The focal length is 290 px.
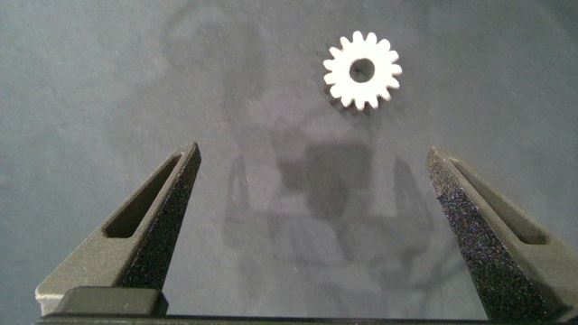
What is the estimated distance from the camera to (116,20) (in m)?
0.194

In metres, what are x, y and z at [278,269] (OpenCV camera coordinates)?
(-0.007, 0.071, 0.193)

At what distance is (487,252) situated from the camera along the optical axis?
0.084 m

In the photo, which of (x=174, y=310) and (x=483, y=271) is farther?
(x=174, y=310)

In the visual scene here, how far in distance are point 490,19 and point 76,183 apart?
0.292m

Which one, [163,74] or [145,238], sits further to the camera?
[163,74]

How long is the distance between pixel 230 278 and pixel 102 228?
13.1 cm

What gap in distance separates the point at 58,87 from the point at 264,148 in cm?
14.7

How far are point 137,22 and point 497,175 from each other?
0.254 m

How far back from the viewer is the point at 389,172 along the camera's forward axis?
0.188 meters

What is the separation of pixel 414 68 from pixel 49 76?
9.58 inches

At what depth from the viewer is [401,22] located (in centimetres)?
18.4

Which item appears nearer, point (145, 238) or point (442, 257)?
point (145, 238)

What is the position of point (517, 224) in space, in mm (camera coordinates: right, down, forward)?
(67, 18, 86)

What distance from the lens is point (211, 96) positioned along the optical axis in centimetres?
19.2

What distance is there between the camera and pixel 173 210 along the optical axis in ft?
0.317

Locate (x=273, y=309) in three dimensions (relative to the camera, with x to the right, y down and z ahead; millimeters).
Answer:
(-10, 98, 194)

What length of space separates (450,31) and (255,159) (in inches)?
5.84

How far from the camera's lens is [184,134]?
0.635 ft

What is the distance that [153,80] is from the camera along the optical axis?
0.194 metres

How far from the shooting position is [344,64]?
16.5 cm
